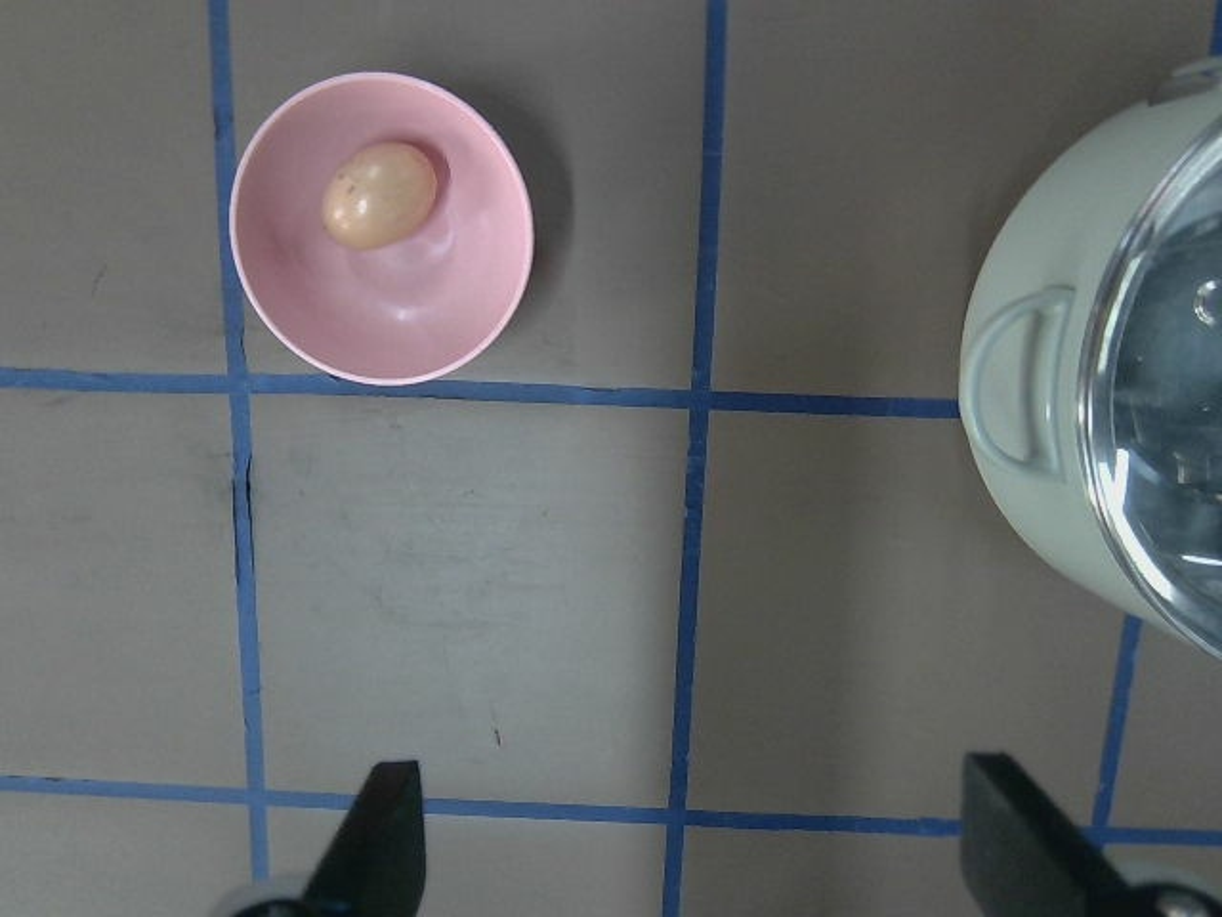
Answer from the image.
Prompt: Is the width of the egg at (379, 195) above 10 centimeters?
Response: Nope.

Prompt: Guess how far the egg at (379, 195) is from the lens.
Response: 41.7 centimeters from the camera.

